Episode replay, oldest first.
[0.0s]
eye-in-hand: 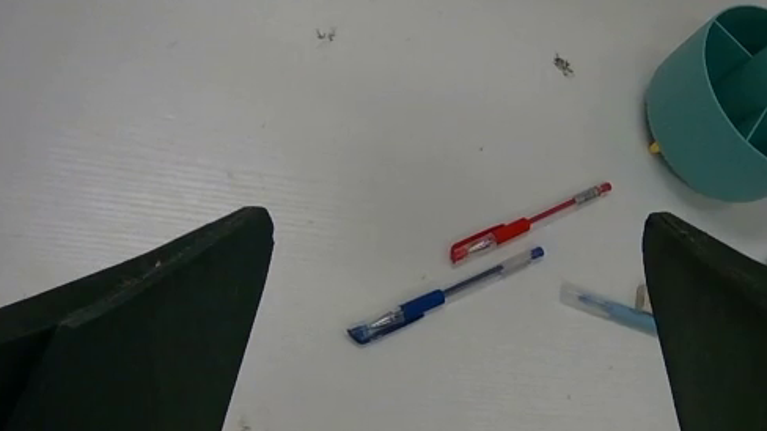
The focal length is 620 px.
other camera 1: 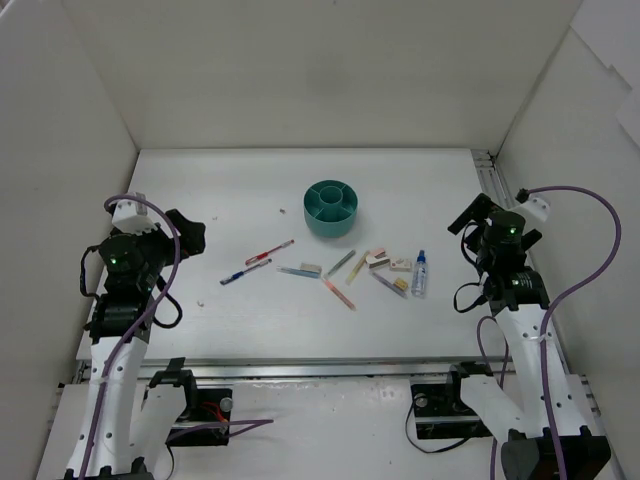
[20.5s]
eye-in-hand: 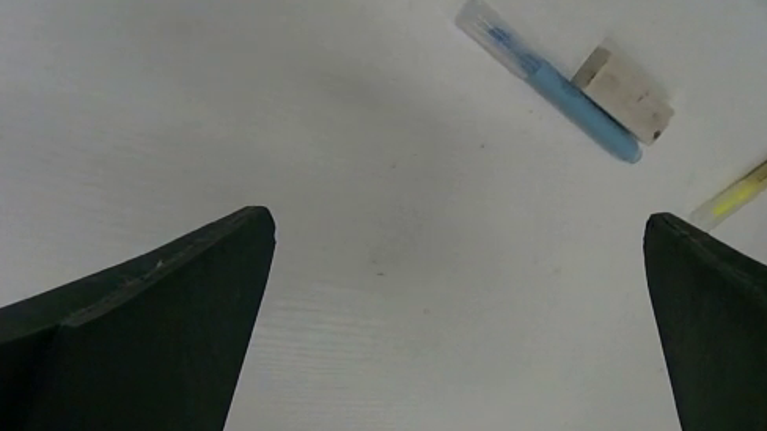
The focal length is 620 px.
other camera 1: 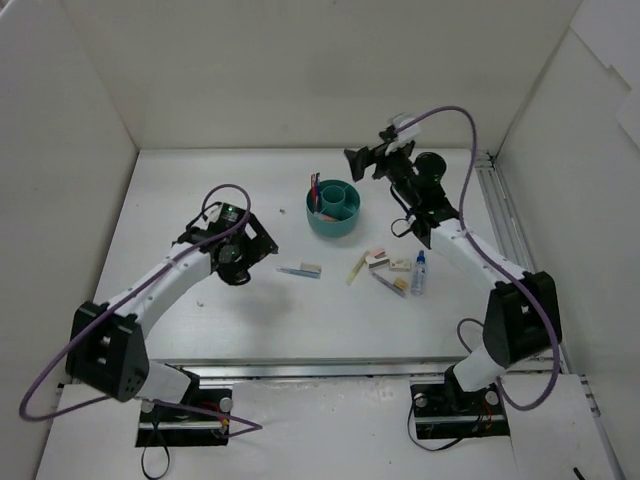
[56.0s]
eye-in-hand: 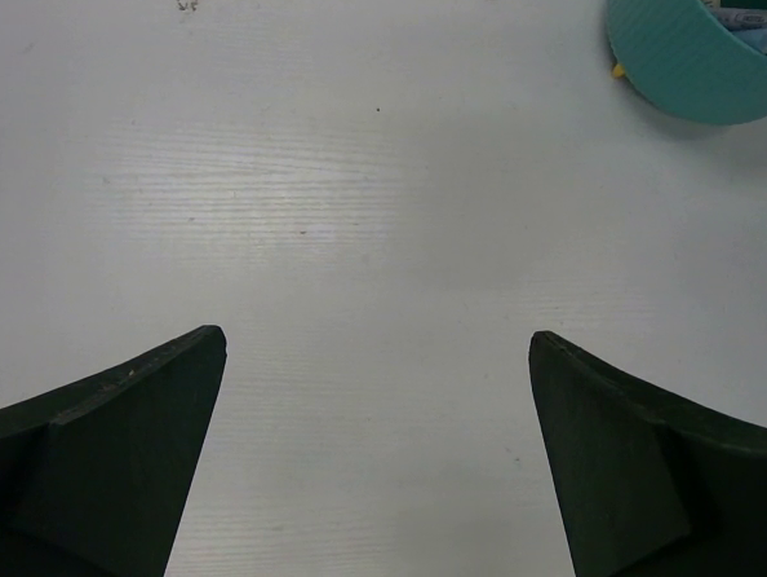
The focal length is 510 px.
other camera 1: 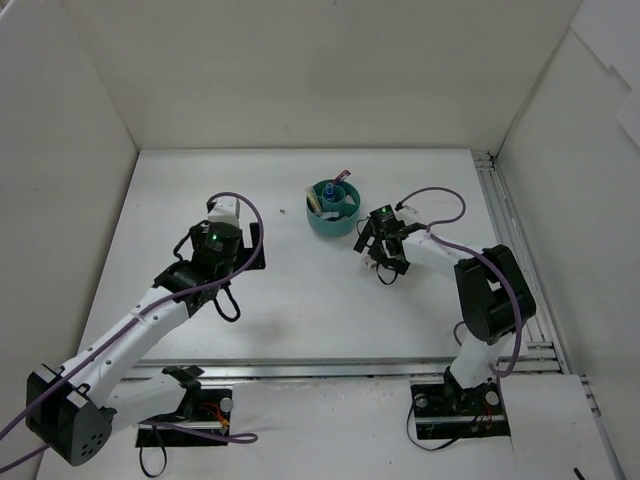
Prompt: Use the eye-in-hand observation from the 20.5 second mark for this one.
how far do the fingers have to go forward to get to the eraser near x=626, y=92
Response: About 109mm, forward only.

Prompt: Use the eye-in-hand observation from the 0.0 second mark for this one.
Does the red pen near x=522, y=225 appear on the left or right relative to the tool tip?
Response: Hmm, right.

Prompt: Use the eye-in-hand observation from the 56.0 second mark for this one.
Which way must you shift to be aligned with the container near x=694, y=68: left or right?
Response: The container near x=694, y=68? right.

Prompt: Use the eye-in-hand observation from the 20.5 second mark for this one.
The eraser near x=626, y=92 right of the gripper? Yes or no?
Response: yes

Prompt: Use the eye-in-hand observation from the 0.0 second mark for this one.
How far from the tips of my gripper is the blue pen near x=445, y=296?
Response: Around 269mm to the blue pen near x=445, y=296.

